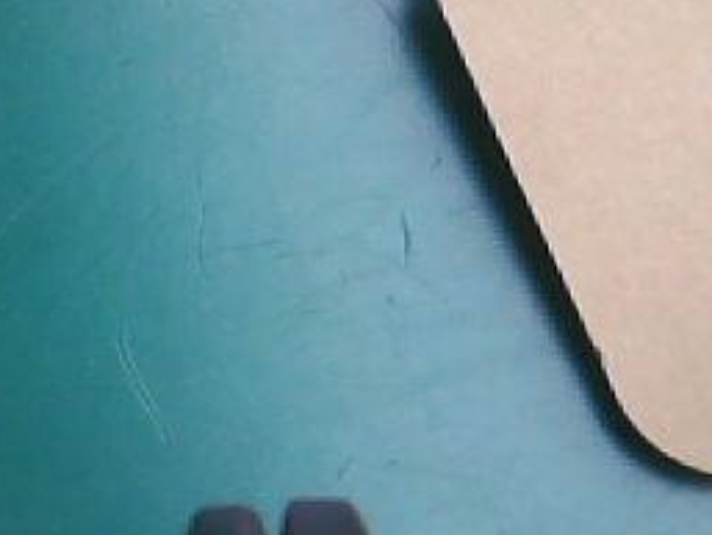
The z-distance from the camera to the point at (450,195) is 10.2 in.
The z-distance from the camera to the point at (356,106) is 10.4 in.
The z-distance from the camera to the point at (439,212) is 10.2 in.
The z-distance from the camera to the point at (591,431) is 9.6 in.
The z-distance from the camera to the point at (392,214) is 10.1 in.
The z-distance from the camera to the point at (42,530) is 9.3 in.
